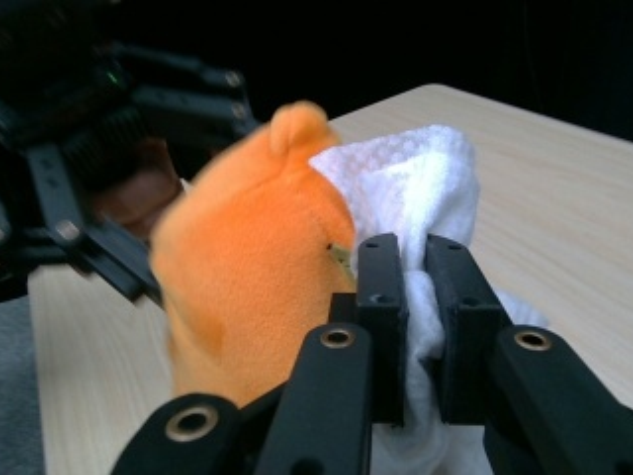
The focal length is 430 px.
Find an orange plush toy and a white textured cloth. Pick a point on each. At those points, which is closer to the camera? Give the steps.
Orange plush toy: at (250, 272), depth ≈ 10.6 cm
White textured cloth: at (402, 175), depth ≈ 13.3 cm
Comparison: 10.6 < 13.3
Closer: orange plush toy
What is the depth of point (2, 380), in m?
1.189
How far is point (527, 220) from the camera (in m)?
0.394
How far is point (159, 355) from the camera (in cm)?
31.7
